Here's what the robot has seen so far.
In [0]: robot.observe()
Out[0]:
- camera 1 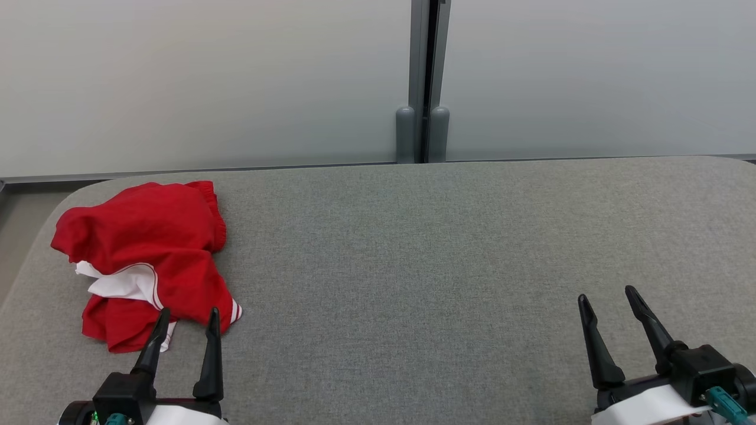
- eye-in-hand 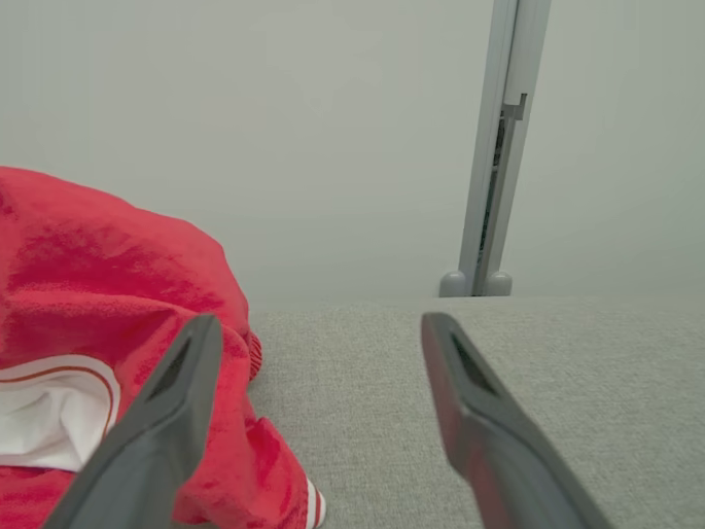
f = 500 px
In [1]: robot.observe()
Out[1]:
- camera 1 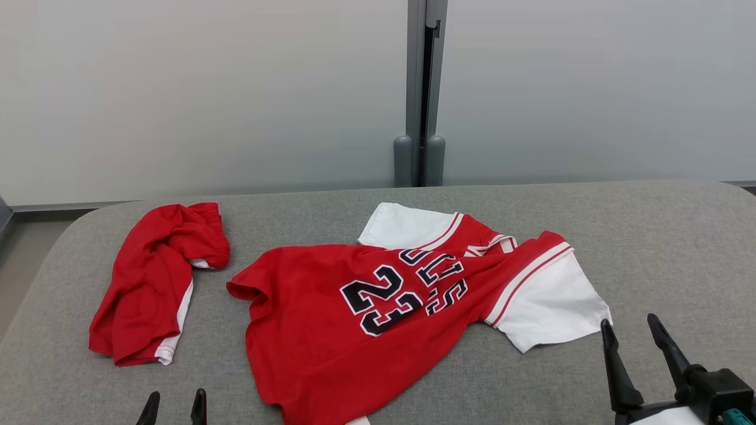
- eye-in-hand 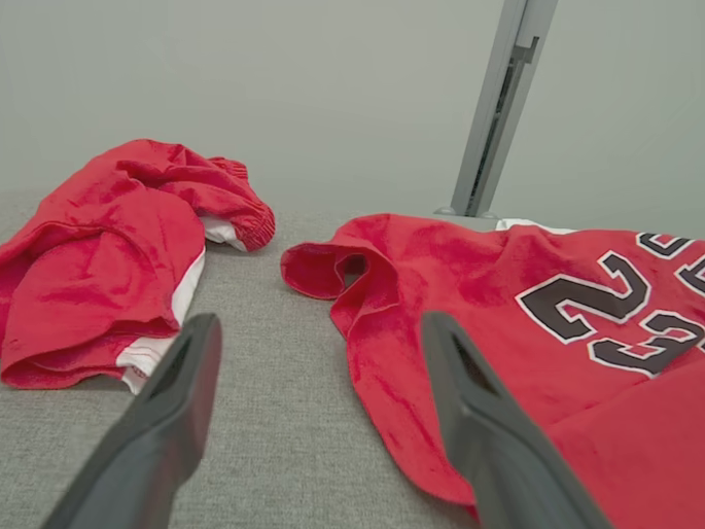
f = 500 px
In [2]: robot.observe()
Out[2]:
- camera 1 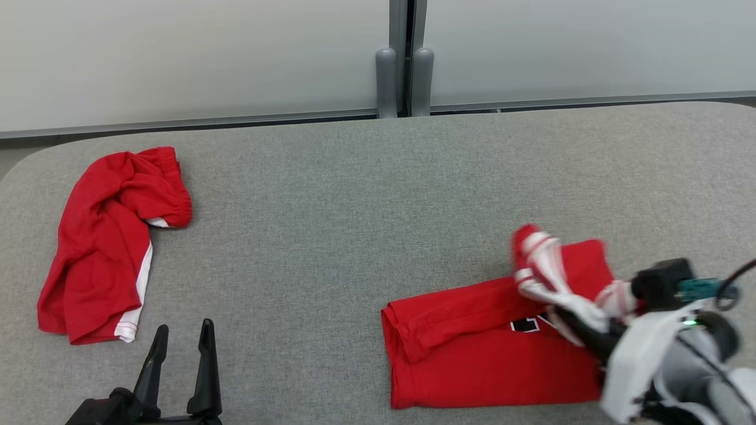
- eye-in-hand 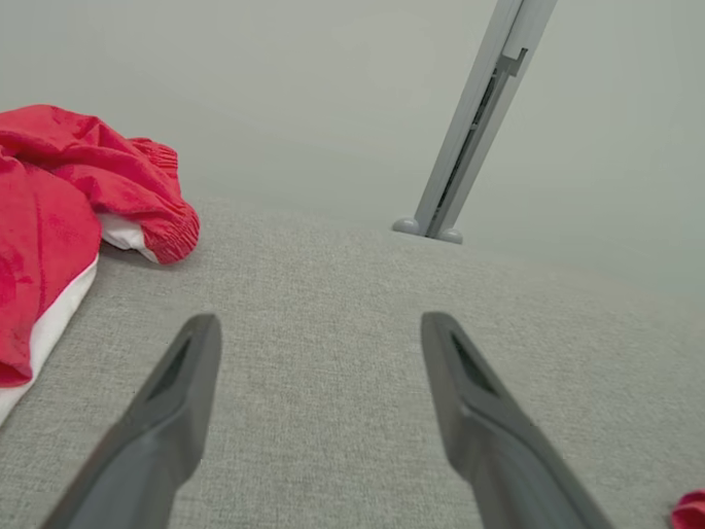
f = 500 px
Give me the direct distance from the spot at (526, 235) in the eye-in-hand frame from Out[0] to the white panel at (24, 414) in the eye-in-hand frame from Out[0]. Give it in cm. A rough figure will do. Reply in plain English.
72 centimeters or so.
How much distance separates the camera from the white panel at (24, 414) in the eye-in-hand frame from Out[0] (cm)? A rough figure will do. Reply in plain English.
That's 22 centimeters.
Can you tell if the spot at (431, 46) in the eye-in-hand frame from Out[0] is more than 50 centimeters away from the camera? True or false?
true
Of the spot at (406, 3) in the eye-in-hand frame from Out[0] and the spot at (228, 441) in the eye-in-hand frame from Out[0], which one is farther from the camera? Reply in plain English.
Looks like the spot at (406, 3) in the eye-in-hand frame from Out[0].
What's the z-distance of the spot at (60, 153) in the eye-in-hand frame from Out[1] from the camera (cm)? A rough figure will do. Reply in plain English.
Somewhere near 75 centimeters.
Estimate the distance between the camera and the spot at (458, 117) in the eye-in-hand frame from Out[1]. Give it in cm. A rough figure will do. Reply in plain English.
Estimated at 78 centimeters.
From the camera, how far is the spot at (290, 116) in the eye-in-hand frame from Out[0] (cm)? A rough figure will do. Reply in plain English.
Depth: 68 centimeters.
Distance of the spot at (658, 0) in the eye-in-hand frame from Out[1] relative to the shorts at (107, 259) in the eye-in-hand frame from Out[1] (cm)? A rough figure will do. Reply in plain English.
roughly 79 centimeters
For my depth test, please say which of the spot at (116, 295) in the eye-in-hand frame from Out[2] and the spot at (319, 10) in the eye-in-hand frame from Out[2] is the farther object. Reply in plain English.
Probably the spot at (319, 10) in the eye-in-hand frame from Out[2].
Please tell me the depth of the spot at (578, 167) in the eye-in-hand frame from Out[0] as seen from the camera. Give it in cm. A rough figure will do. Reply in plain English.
Maybe 75 centimeters.
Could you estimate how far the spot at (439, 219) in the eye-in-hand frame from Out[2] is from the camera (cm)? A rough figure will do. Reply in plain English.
Looks like 81 centimeters.
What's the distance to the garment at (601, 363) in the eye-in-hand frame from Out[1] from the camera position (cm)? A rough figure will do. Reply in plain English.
28 centimeters or so.
